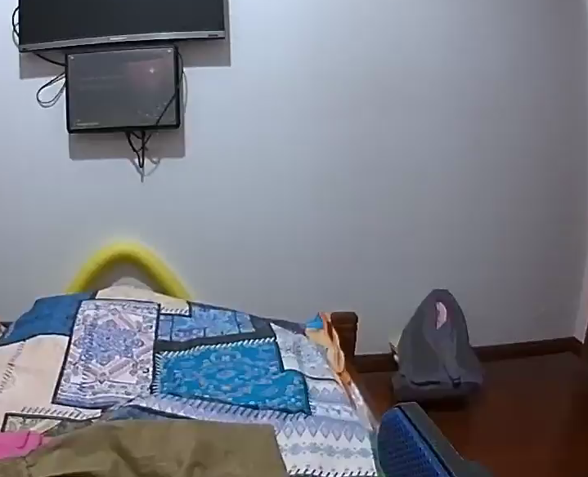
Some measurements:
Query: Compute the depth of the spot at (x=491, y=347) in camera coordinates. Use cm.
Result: approx. 213.9 centimeters
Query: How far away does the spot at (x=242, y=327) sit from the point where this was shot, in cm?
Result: approx. 99.4 centimeters
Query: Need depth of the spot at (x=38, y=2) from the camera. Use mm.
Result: approx. 1466 millimeters
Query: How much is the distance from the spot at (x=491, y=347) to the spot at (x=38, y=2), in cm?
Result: approx. 229.7 centimeters
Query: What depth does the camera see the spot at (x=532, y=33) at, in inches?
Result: approx. 74.8 inches
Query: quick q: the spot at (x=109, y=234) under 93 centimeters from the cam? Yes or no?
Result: no
